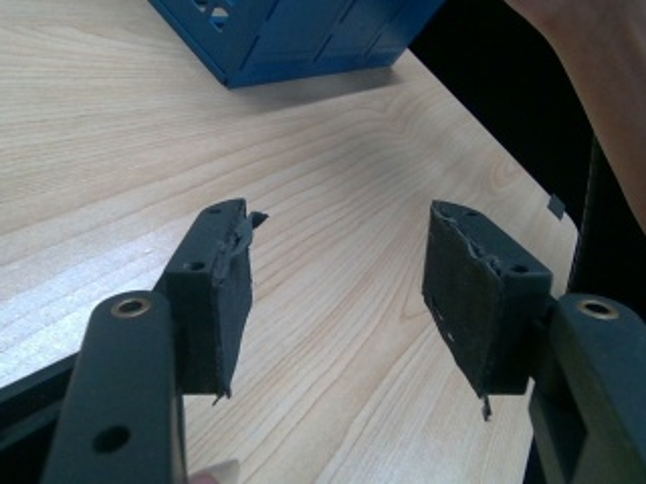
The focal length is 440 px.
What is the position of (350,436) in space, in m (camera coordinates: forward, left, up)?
(0.184, -0.011, -0.082)

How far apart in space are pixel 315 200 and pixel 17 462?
21.4 cm

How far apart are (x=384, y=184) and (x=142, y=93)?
0.170 metres

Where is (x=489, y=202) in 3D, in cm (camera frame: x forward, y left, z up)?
(40.7, -15.3, 3.6)

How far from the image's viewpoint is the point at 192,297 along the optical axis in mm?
79

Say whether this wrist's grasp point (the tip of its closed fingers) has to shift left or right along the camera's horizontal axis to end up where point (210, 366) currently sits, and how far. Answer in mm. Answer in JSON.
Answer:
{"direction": "left", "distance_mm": 28}

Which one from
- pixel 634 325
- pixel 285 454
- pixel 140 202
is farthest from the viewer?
pixel 140 202

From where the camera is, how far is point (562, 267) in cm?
41.7

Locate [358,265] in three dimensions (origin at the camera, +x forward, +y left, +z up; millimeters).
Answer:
(250, -20, -13)

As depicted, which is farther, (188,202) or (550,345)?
(188,202)

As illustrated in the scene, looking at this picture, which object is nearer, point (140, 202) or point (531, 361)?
point (531, 361)

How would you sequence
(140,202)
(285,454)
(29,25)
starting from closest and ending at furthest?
(285,454)
(140,202)
(29,25)

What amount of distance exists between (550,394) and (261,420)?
0.118m

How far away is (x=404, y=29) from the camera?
16.02 inches

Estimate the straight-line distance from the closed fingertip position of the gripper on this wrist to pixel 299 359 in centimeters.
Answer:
9.1

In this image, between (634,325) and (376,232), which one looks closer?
(634,325)

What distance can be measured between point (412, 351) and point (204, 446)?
0.124 meters

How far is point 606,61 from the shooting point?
0.815 feet

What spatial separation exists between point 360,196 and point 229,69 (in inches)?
4.55

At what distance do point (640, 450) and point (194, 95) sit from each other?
258mm

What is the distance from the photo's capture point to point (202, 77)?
0.269 metres

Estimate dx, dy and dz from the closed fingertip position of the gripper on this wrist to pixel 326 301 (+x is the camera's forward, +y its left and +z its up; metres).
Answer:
(0.107, 0.005, -0.022)

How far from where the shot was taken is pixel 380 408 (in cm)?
20.1

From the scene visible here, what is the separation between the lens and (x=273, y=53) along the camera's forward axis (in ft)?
0.920

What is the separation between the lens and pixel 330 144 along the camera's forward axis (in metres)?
0.308

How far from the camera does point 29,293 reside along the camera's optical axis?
0.145 m

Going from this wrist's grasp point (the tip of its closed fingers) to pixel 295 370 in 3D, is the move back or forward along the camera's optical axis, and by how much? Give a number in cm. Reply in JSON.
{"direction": "forward", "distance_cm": 7.4}
